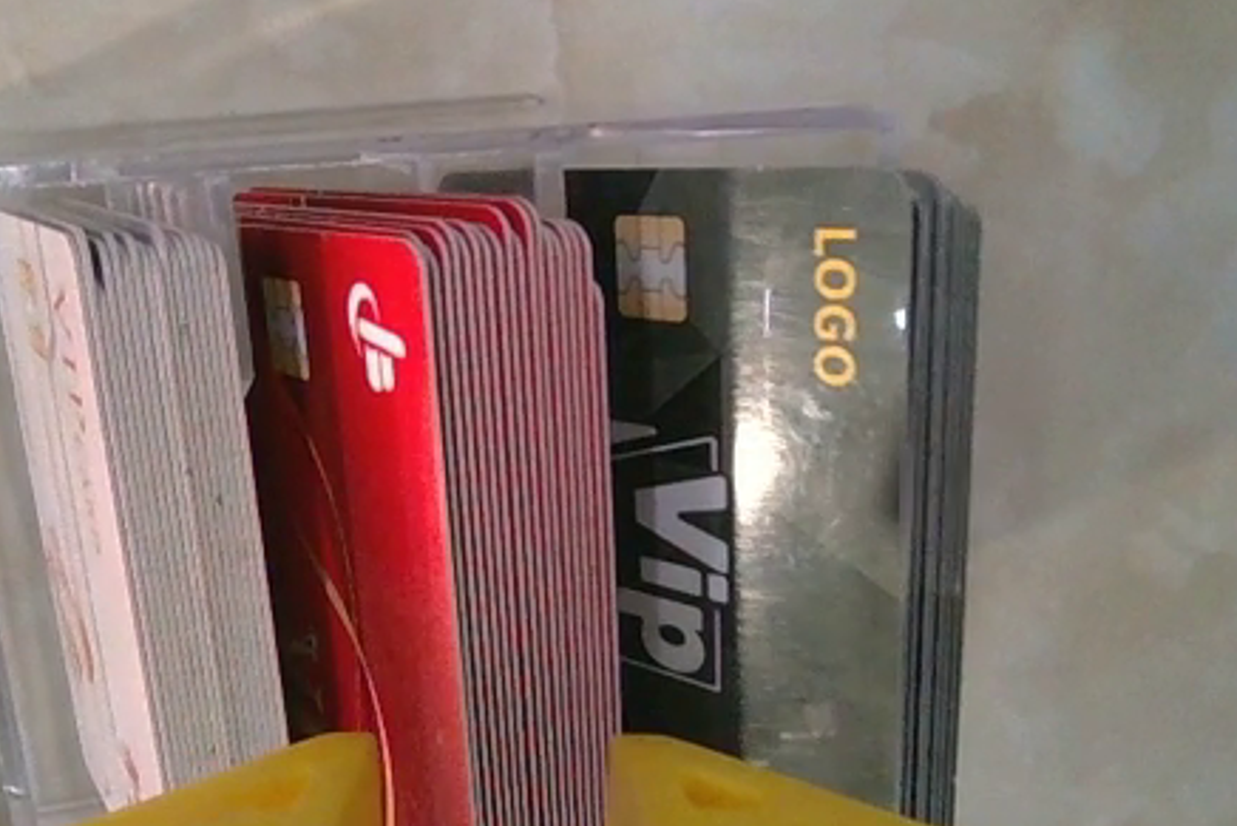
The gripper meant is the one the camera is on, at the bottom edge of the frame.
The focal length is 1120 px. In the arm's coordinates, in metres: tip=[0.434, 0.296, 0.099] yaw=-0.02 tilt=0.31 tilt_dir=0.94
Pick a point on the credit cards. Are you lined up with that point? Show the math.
Credit cards: pixel (435, 529)
Spot straight below the gripper: (462, 686)
Gap right in the picture: about -0.002 m
Gap up in the picture: about 0.017 m
Picture right, in the arm's axes = (cos(yaw), sin(yaw)) = (cos(-0.02), sin(-0.02)) = (1.000, -0.020)
Picture up, in the arm's axes = (-sin(yaw), cos(yaw)) = (0.020, 1.000)
Move = gap right * picture right + gap up * picture up = -0.002 * (1.000, -0.020) + 0.017 * (0.020, 1.000) = (-0.002, 0.017) m
Goal = tip + move = (0.434, 0.296) + (-0.002, 0.017) = (0.432, 0.313) m
Length of the move = sqrt((-0.002)^2 + 0.017^2) = 0.017 m
Lined up (within 0.02 m)? 0.017 < 0.02, so yes
